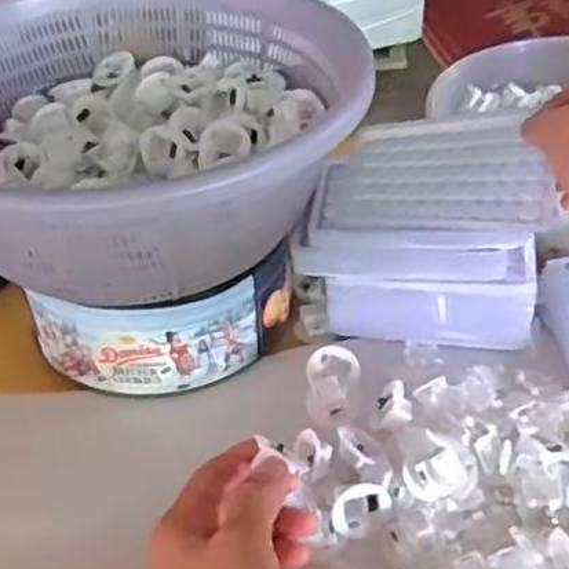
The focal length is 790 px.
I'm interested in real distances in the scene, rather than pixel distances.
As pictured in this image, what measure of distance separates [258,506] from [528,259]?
0.813ft

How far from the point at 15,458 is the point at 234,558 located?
0.575ft

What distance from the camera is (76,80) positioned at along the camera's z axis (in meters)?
0.57

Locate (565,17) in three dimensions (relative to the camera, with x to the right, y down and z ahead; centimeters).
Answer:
(85.4, -80.9, 249.9)

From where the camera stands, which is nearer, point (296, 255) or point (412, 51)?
point (296, 255)

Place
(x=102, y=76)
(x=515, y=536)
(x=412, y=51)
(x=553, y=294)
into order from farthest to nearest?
(x=412, y=51) > (x=102, y=76) > (x=553, y=294) > (x=515, y=536)

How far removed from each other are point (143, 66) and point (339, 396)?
28.2cm

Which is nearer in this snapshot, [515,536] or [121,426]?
[515,536]

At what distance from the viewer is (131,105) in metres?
0.56

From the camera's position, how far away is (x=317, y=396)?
1.573ft

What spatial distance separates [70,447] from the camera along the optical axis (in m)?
0.47

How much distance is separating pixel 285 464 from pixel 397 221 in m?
0.18

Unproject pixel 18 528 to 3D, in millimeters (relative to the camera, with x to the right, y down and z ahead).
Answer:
(-145, 134, 423)

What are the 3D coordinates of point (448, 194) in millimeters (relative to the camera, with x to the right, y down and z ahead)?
(100, -54, 492)

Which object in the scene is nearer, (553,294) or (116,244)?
(116,244)

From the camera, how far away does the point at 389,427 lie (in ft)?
1.53

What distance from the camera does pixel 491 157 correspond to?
1.635 feet

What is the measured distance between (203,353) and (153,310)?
0.152 feet

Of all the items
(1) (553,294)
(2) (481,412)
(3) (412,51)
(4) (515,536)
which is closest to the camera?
(4) (515,536)

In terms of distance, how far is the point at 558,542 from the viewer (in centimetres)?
40.5

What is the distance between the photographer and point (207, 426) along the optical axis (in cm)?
51.6

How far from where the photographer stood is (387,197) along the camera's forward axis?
503mm
